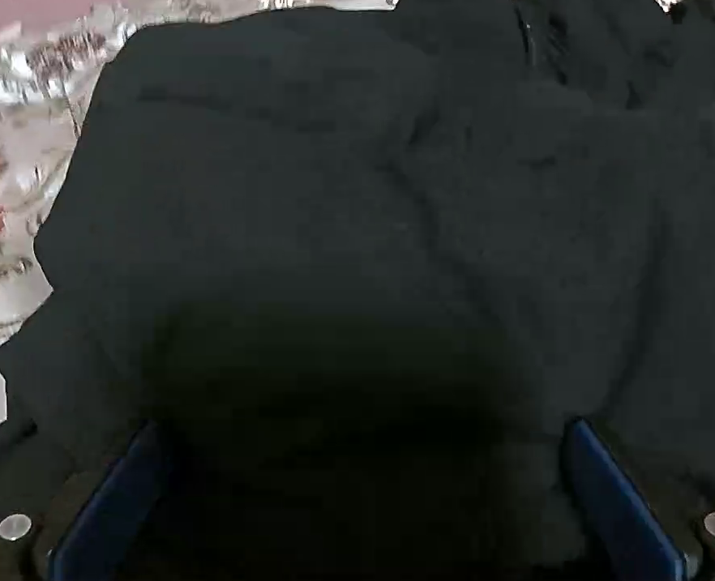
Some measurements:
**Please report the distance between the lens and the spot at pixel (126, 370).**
The estimated depth of the spot at pixel (126, 370) from the camera is 114 mm.

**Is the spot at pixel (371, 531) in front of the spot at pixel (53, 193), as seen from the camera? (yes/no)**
Yes.

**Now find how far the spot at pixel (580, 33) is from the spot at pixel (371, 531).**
In the real scene, the spot at pixel (371, 531) and the spot at pixel (580, 33) are separated by 324 mm, point to point.

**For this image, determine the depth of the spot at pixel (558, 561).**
Looking through the camera, the spot at pixel (558, 561) is about 89 mm away.

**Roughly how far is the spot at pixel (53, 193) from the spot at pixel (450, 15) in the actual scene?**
From the spot at pixel (53, 193) to the spot at pixel (450, 15) it is 261 mm.

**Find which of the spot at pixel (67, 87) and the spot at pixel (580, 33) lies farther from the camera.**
Between the spot at pixel (67, 87) and the spot at pixel (580, 33), the greater distance from the camera belongs to the spot at pixel (67, 87).

